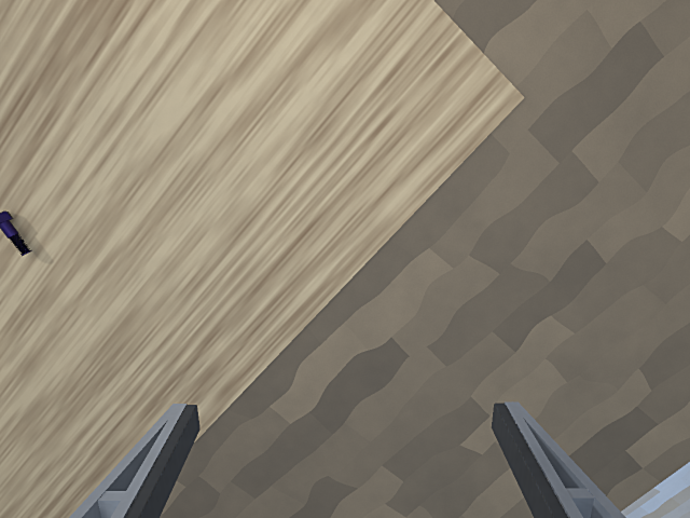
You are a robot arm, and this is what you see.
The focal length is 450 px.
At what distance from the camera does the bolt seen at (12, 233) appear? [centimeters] 31.9cm
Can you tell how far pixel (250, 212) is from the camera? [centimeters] 32.3cm
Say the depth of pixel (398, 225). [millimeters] 326mm
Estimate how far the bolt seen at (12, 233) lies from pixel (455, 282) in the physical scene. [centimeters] 32.5cm
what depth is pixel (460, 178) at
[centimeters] 31.7cm
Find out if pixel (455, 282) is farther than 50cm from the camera No
